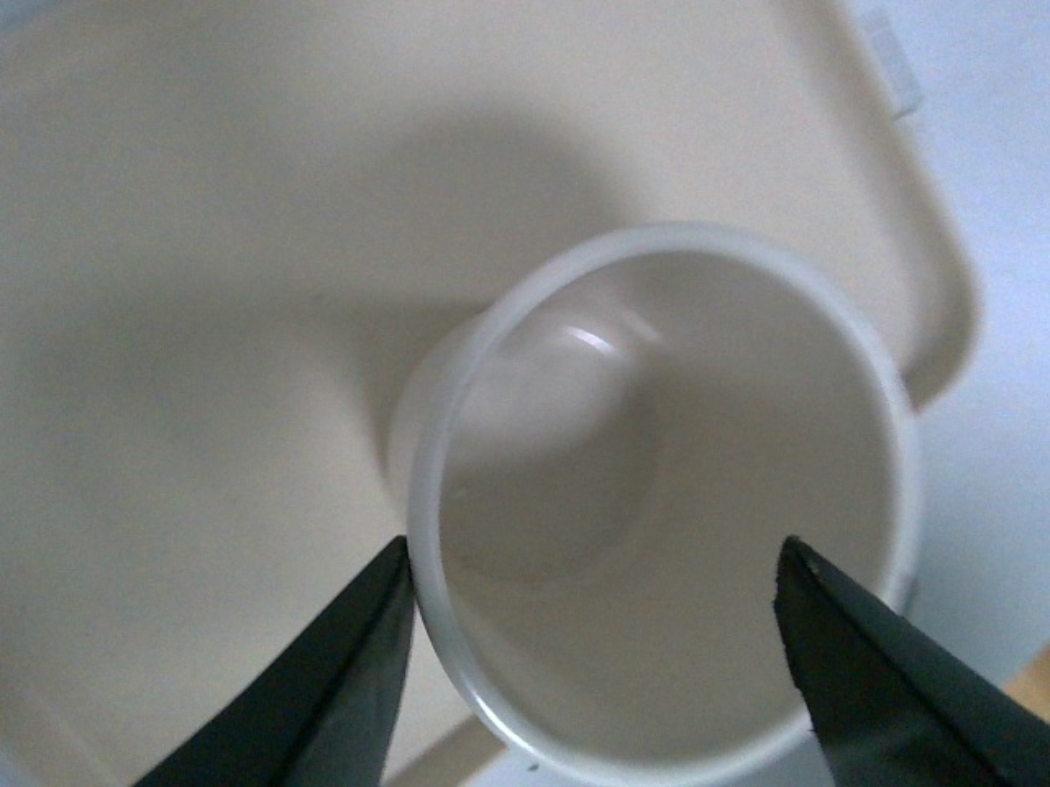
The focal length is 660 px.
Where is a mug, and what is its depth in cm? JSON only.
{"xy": [658, 509], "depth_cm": 18.5}
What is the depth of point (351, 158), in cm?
16.9
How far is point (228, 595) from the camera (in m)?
0.165
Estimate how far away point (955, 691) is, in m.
0.069
